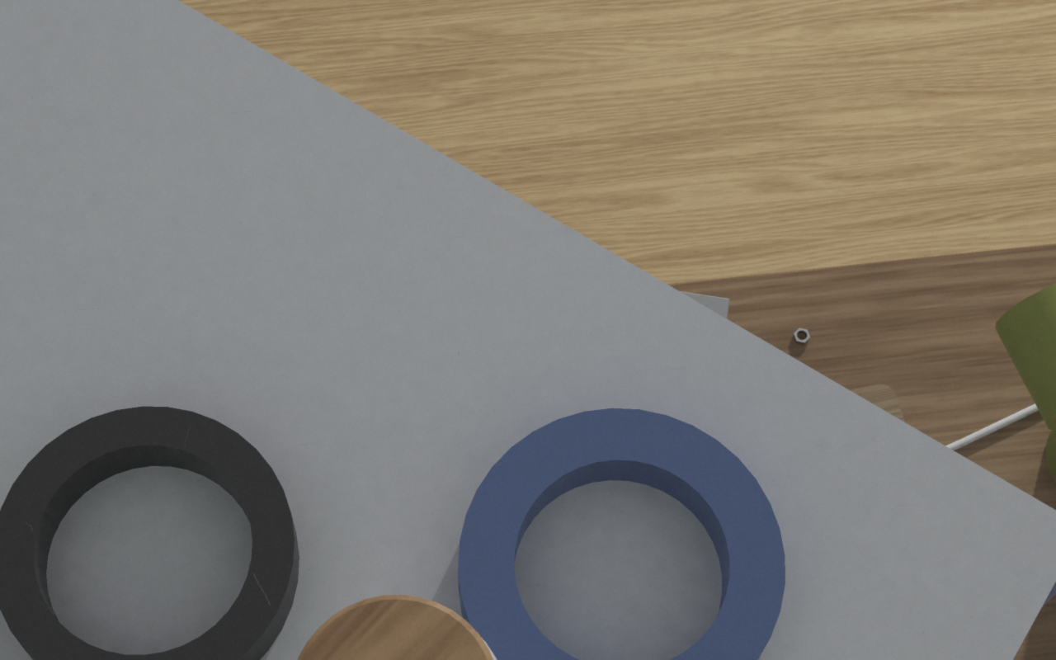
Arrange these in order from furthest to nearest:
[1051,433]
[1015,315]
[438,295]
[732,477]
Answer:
[1051,433] → [1015,315] → [438,295] → [732,477]

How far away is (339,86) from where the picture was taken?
2.31 metres

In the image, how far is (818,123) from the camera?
2.31m

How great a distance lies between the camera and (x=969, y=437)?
1.38 metres

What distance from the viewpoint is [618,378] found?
0.79 meters

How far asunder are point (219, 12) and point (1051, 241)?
3.092ft

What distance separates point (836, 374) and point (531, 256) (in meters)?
0.63

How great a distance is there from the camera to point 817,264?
7.372ft

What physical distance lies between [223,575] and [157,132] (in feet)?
0.59

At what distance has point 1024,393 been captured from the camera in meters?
1.40

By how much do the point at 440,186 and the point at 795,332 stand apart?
62.6 centimetres

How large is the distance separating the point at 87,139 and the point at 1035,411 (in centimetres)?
77.1

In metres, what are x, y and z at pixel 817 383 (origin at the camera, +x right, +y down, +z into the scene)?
(0.109, 0.020, 0.795)

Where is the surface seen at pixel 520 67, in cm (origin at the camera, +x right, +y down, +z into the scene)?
(-0.8, -28.9, 232.5)

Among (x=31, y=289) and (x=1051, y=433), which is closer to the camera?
(x=31, y=289)

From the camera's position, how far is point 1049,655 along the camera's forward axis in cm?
133.6

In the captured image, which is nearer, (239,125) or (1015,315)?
(239,125)

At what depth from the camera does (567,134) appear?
7.534 feet

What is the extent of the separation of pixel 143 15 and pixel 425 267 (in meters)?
0.16

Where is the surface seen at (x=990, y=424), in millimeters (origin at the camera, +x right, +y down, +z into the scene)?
(305, 62, 1392)

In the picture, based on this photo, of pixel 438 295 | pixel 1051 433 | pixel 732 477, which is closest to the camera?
pixel 732 477

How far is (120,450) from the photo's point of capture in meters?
0.75
